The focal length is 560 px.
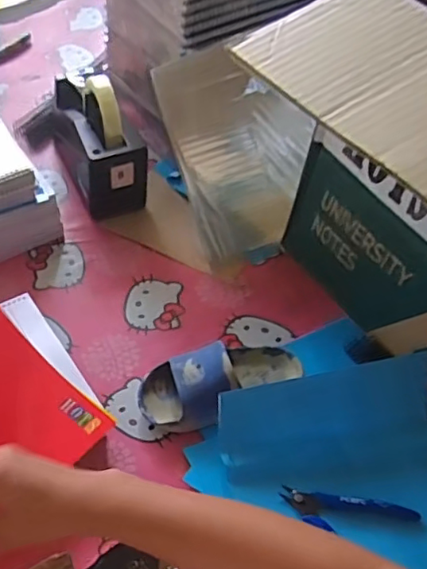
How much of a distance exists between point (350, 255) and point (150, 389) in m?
0.259

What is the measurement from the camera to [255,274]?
760 millimetres

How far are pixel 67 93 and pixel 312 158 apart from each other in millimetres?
358

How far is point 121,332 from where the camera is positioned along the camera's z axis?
2.191 feet

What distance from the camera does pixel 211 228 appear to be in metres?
0.776

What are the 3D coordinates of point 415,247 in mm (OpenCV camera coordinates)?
(181, -23, 609)

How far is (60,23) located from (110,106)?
474mm

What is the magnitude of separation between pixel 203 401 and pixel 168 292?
0.627 feet

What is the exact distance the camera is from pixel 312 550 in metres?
0.345

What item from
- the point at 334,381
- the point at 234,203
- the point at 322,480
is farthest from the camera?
the point at 234,203

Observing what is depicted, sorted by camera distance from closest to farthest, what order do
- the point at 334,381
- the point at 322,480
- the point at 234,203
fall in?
1. the point at 322,480
2. the point at 334,381
3. the point at 234,203

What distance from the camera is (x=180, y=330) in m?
0.681

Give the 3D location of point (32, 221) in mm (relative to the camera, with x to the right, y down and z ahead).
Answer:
(-234, -77, 731)

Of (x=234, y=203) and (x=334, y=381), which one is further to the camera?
(x=234, y=203)

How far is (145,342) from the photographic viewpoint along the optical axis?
662 millimetres

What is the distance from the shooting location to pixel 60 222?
751 millimetres

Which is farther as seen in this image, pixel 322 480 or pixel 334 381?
pixel 334 381

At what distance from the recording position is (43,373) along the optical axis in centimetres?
55.1

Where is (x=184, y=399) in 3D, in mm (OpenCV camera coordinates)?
(-30, 117, 567)

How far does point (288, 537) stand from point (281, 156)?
1.807 ft

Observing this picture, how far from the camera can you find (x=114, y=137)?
2.532ft

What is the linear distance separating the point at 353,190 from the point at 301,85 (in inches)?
7.24
